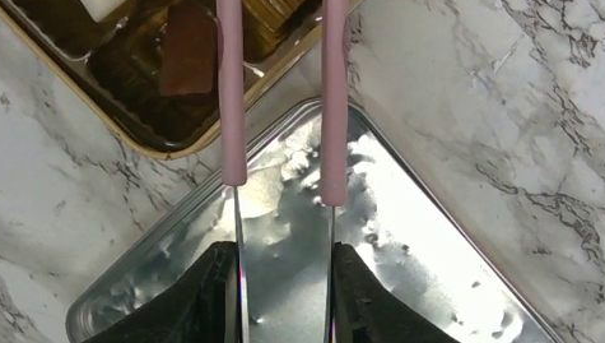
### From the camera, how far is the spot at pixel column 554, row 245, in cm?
Looks like 23.5 centimeters.

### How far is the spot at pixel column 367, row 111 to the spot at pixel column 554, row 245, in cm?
About 9.9 centimeters.

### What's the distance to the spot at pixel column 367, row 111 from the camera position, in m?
0.228 meters from the camera.

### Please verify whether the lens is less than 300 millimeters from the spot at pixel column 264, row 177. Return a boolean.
true

